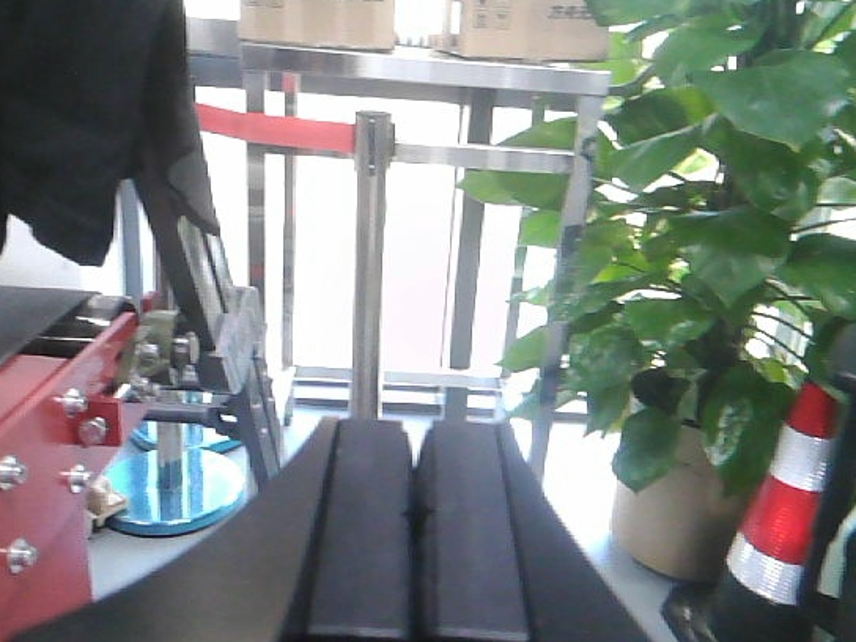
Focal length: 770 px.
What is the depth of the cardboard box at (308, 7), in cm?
127.3
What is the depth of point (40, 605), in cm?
46.5
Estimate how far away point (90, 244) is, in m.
0.62
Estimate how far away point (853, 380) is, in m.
0.82
